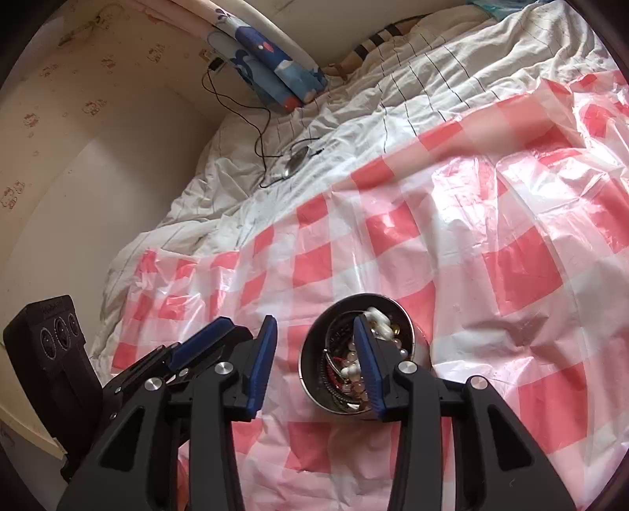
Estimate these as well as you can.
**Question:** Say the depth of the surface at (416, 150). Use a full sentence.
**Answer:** Relative to the camera, the surface at (416, 150) sits at a depth of 259 mm.

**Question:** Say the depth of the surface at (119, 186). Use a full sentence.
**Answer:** Relative to the camera, the surface at (119, 186) sits at a depth of 637 mm.

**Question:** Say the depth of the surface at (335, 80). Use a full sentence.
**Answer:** Relative to the camera, the surface at (335, 80) sits at a depth of 635 mm.

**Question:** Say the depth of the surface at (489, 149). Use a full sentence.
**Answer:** Relative to the camera, the surface at (489, 149) sits at a depth of 196 mm.

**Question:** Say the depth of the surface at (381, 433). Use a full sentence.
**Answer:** Relative to the camera, the surface at (381, 433) sits at a depth of 148 mm.

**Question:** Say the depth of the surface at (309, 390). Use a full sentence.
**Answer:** Relative to the camera, the surface at (309, 390) sits at a depth of 167 mm.

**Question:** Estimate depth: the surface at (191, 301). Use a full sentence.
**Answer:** The camera depth at the surface at (191, 301) is 427 mm.

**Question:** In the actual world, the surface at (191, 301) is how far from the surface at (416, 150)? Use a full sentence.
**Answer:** The segment joining the surface at (191, 301) and the surface at (416, 150) has a length of 460 mm.

